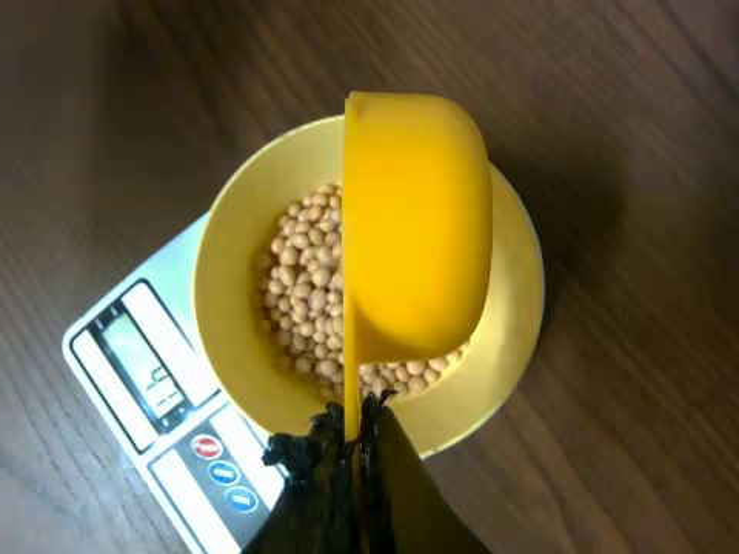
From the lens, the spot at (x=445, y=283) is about 95 millimeters away.
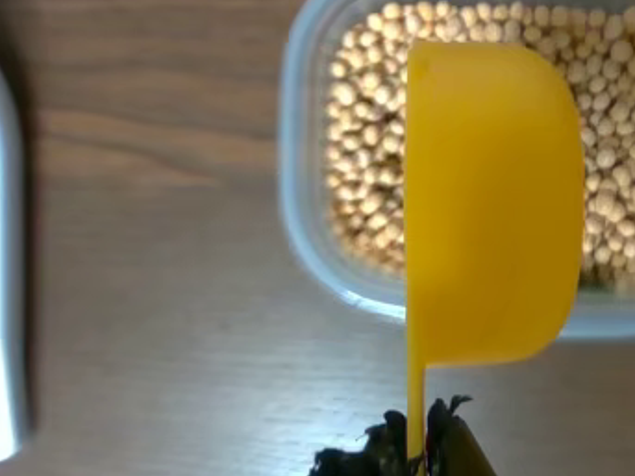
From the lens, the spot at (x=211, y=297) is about 286 millimeters away.
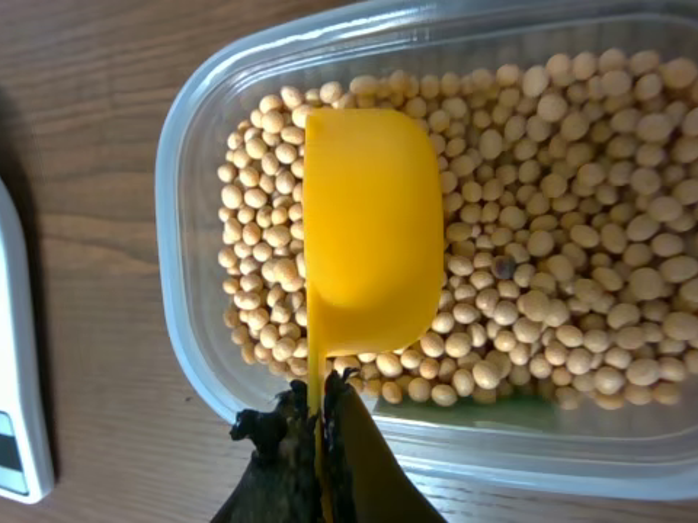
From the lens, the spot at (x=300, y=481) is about 65 millimeters away.
